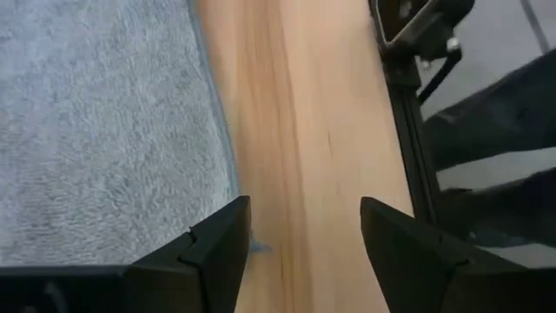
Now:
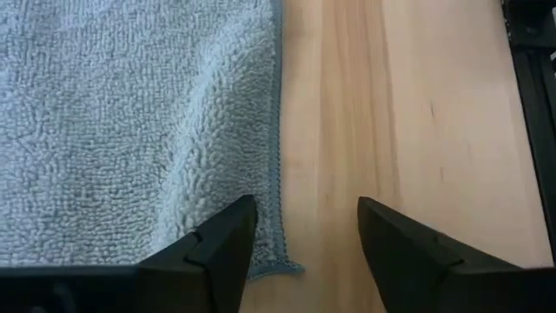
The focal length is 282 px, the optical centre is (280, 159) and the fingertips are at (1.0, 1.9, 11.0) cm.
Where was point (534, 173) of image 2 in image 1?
[406, 178]
